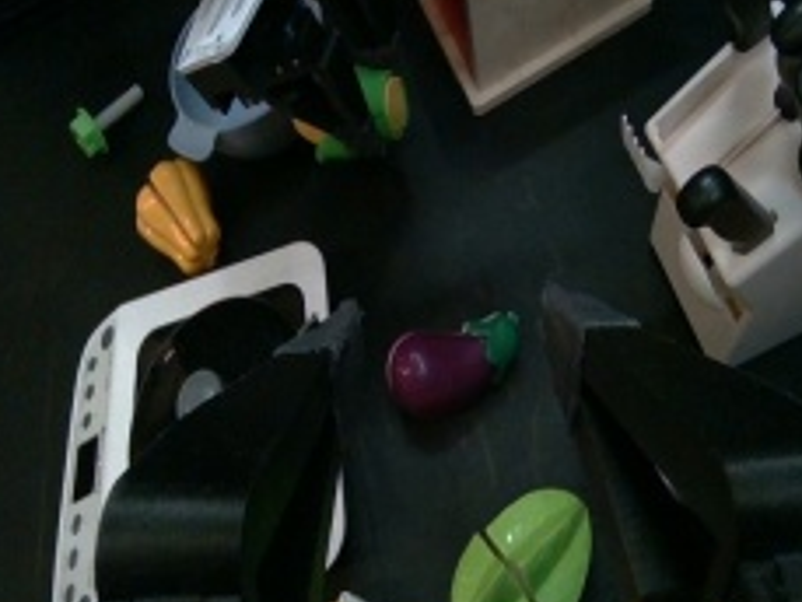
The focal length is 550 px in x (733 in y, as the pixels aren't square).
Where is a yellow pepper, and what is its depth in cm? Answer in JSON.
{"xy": [176, 218], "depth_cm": 41.2}
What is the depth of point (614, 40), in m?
0.44
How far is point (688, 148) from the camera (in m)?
0.28
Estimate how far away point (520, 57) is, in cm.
42.3
